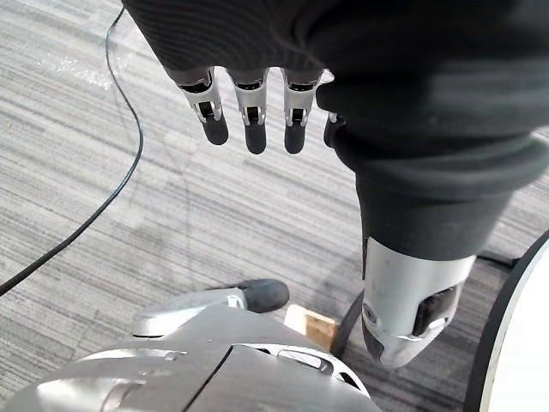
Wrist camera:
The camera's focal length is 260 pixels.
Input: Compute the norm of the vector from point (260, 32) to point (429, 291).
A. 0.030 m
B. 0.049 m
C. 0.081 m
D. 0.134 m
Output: C
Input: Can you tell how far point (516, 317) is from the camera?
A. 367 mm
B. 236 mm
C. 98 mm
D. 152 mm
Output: D
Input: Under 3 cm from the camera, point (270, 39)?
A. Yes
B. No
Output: B
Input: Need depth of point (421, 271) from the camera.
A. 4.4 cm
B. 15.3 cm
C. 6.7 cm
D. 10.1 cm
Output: C
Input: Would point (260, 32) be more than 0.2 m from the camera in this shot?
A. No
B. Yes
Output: A
